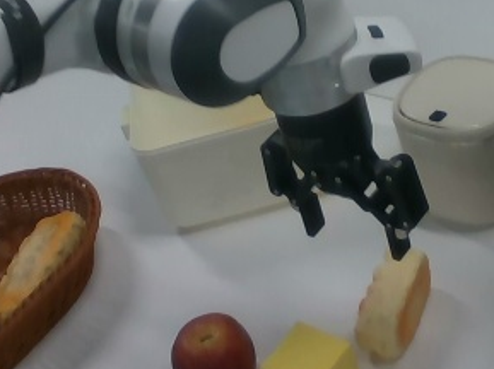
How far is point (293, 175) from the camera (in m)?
0.932
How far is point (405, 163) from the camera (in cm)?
83.2
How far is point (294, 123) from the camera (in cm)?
81.3
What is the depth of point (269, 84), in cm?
79.3
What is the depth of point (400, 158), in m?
0.834
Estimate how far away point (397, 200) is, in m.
0.834
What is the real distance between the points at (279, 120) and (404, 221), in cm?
13.2
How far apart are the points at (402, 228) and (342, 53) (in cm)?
17.1
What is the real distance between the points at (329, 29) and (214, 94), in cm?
11.4
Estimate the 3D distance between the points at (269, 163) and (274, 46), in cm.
21.7
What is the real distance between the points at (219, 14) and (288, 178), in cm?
28.4
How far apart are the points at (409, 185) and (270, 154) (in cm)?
13.0
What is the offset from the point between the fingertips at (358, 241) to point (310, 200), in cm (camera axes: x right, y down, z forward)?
-4.2, -3.5, 0.9
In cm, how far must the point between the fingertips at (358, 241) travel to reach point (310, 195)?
5.9
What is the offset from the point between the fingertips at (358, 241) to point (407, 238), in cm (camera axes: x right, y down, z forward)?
3.9, -1.0, -4.4
